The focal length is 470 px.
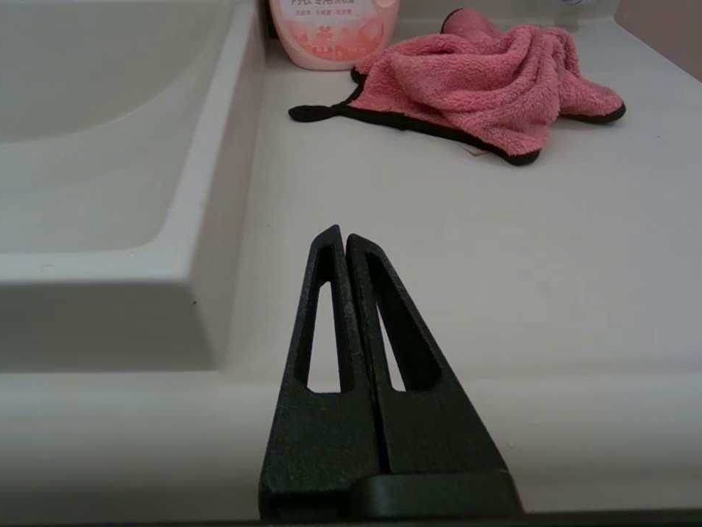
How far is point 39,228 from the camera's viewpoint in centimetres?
31.4

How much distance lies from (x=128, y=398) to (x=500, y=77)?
0.926 ft

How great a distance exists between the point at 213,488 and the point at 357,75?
1.083 ft

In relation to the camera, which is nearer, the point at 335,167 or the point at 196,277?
the point at 196,277

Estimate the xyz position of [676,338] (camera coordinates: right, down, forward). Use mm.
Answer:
(144, 34, 219)

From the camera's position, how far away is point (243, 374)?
0.640ft

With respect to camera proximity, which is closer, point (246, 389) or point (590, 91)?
point (246, 389)

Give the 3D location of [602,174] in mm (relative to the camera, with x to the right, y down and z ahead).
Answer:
(158, -56, 308)

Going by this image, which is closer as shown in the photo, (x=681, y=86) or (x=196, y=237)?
(x=196, y=237)

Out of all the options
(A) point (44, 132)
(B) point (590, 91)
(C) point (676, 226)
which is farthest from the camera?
(A) point (44, 132)

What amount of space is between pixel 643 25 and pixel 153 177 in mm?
503

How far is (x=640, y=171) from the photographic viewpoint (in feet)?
1.021

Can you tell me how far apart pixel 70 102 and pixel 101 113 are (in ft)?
0.093

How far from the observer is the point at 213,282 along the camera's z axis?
18.8 cm

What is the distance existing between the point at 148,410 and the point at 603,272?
22.4 centimetres

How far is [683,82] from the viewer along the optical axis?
1.331ft

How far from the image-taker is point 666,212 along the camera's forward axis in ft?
0.925

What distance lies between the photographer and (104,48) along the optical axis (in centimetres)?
38.4

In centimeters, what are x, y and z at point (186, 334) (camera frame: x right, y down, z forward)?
(-6.3, 2.7, 17.4)

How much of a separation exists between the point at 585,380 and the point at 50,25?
1.519 ft

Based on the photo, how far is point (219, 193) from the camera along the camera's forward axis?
8.31 inches

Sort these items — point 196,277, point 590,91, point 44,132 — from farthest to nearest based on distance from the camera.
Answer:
point 44,132, point 590,91, point 196,277

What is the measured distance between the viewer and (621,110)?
1.141 feet
